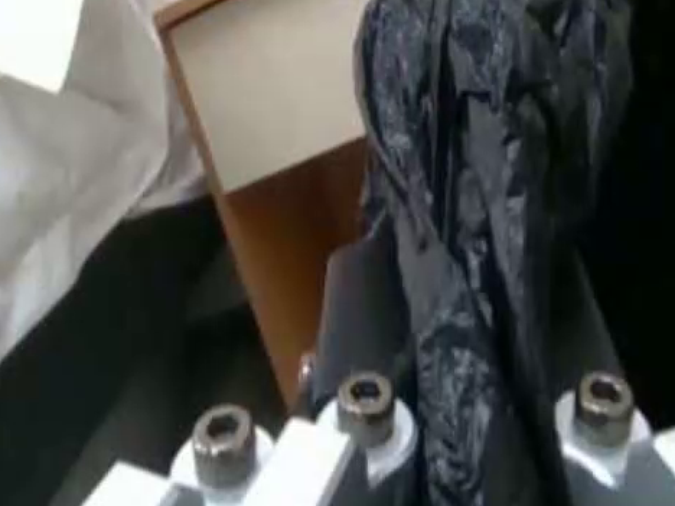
nearer the camera, the point at [77, 420] or the bag at [501, 188]:
the bag at [501, 188]
Distance (the bag at [501, 188], the point at [429, 261]):
15mm
camera depth of the point at [198, 182]:
798mm
the point at [519, 2] ↔ the point at [193, 10] distance:
648mm
the point at [193, 10] depth:
718mm
farther item, the point at [429, 261] vs the point at [7, 180]:
the point at [7, 180]
